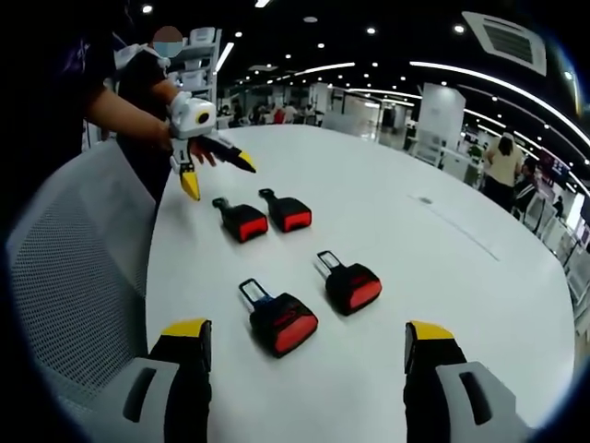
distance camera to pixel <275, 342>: 0.14 m
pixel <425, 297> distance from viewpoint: 0.21 m
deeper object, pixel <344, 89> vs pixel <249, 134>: pixel <344, 89>
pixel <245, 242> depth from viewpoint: 0.28 m
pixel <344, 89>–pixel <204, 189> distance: 6.22 m
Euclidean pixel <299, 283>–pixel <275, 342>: 0.09 m
